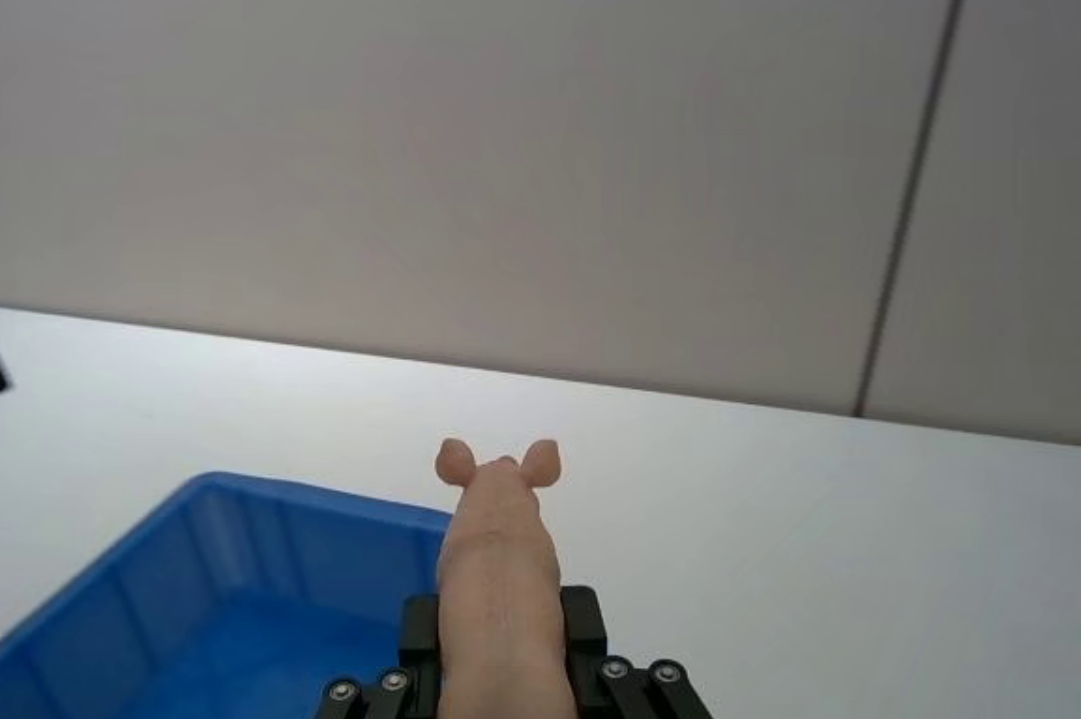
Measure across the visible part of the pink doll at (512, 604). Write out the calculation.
Actual size: about 2.5 cm
Edge pixels: (441, 604), (559, 604)
Size in pixels = 559 - 441 = 118 px
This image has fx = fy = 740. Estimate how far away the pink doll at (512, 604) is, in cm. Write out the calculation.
Depth = focal length * actual size / size in pixels = 740 * 2.5 / 118 = 15.7 cm
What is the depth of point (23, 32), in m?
0.61
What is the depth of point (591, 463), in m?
0.48
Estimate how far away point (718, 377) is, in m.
0.53
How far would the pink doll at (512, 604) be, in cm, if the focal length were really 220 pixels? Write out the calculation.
Depth = focal length * actual size / size in pixels = 220 * 2.5 / 118 = 4.7 cm
